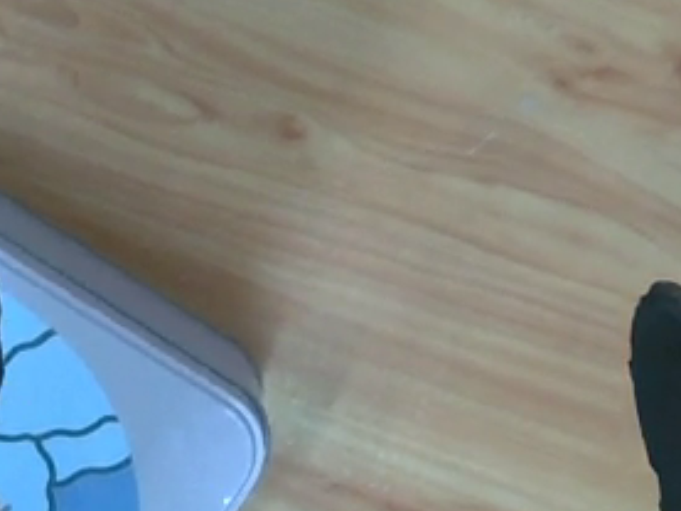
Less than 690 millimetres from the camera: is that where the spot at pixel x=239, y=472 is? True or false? true
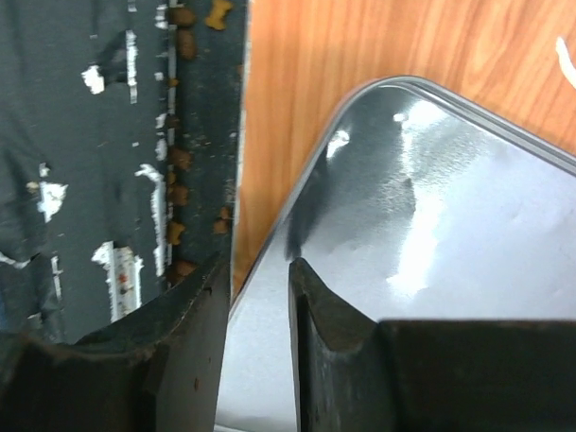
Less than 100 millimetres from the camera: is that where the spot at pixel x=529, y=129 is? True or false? false
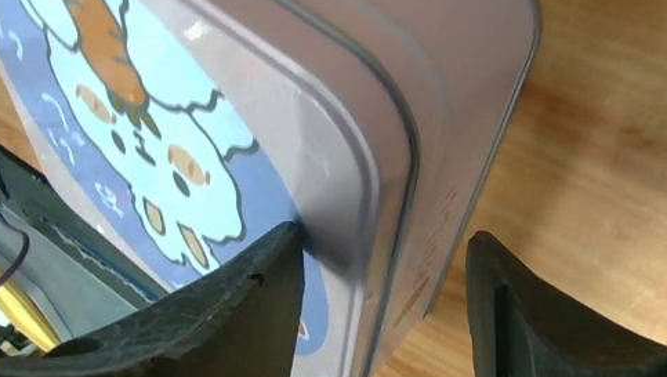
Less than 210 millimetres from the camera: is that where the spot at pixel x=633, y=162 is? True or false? true
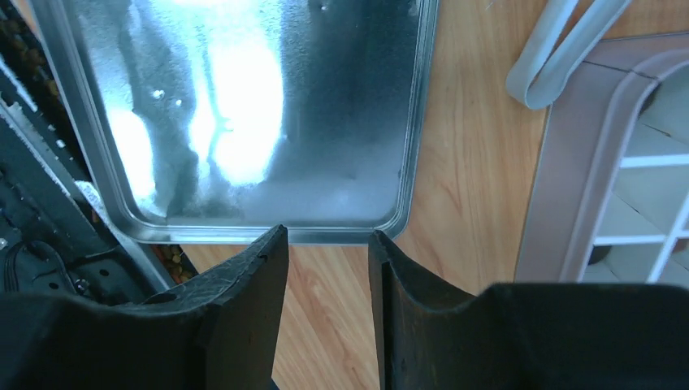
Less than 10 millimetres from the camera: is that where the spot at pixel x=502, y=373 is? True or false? false
